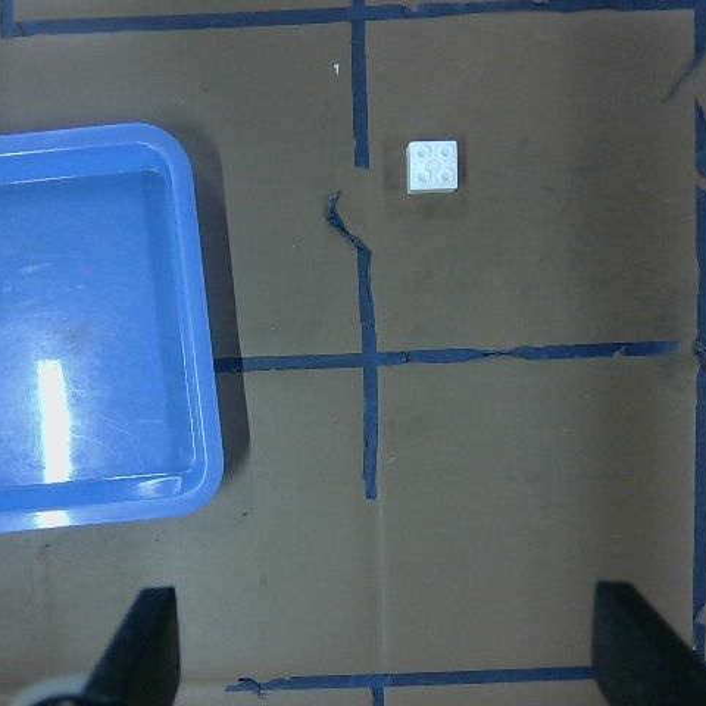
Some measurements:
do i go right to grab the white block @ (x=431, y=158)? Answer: Yes
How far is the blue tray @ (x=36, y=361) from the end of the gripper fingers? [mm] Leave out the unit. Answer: 399
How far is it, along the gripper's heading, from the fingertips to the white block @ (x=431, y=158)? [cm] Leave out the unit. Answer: 31.6
